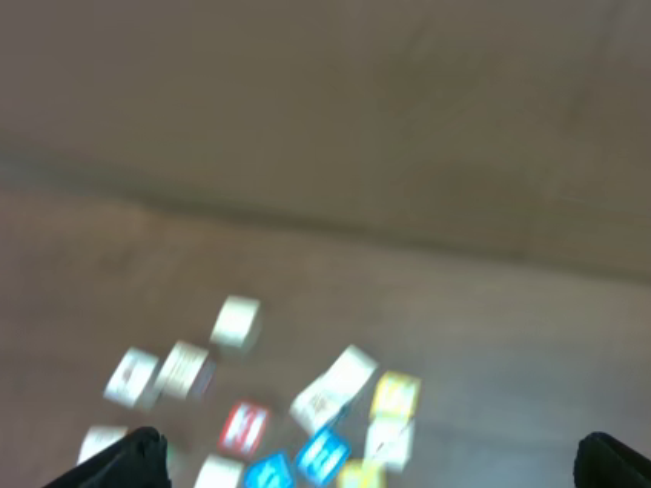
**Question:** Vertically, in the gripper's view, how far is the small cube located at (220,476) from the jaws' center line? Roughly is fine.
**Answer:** 0.22 m down

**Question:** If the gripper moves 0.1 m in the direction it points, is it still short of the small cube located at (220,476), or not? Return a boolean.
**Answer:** true

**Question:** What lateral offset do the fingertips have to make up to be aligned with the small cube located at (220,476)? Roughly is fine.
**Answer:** 0.12 m to the left

